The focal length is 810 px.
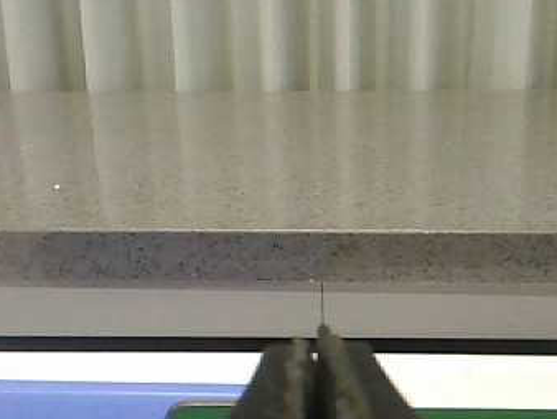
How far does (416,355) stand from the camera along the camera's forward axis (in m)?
0.590

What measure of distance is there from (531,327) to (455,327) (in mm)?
55

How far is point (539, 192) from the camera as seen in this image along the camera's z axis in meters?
0.642

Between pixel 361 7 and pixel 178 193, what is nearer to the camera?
pixel 178 193

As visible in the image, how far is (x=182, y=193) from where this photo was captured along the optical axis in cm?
67.8

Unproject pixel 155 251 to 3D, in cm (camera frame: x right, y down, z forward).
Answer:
(-8.9, 3.1, 59.1)

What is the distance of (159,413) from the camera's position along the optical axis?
1.611 ft

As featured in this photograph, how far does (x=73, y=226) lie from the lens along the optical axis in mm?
600

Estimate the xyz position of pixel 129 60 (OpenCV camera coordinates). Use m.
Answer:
(-0.213, -0.214, 1.169)

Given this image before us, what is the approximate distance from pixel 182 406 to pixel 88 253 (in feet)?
0.738

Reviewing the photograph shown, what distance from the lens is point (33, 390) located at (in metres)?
0.503

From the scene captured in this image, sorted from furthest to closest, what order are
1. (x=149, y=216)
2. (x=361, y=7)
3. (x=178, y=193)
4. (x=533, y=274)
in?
(x=361, y=7) → (x=178, y=193) → (x=149, y=216) → (x=533, y=274)

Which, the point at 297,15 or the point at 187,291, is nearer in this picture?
the point at 187,291

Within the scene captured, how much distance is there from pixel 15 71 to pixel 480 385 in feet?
2.929

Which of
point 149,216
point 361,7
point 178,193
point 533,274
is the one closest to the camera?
point 533,274

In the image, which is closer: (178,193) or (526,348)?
(526,348)

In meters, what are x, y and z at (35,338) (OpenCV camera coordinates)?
(-0.186, 0.099, 0.630)

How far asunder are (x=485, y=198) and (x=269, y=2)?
1.873 ft

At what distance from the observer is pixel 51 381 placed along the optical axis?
0.510 meters

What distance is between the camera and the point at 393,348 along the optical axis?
1.989ft

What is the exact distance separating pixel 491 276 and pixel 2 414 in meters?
0.337

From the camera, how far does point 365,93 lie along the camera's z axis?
44.21 inches

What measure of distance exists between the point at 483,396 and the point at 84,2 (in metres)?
0.836
